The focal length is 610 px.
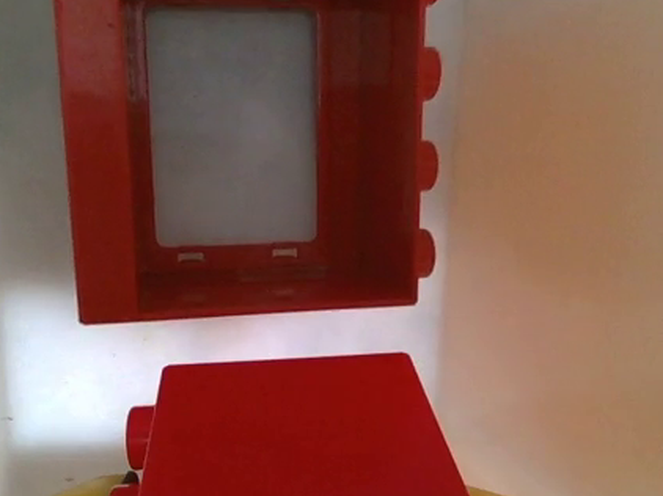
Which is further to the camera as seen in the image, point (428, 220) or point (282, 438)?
point (428, 220)

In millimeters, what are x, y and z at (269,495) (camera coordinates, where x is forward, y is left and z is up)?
(64, 7, -27)

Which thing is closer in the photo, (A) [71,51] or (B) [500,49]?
(A) [71,51]

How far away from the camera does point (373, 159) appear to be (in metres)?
0.124

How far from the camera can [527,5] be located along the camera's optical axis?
13.0cm

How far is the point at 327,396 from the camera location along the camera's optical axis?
78 mm

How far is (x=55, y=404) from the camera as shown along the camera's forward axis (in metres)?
0.126

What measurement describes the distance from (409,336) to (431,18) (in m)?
0.071

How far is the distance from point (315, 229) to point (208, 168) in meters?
0.027

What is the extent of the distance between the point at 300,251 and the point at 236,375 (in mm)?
55

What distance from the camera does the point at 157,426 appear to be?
2.90 inches

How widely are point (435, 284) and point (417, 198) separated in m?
0.041

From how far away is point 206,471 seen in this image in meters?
0.067

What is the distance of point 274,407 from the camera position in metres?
0.076

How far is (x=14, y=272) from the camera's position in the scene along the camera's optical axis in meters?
0.121

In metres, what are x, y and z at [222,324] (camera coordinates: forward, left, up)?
(0.134, 0.024, -0.017)

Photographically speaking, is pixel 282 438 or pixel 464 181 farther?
pixel 464 181
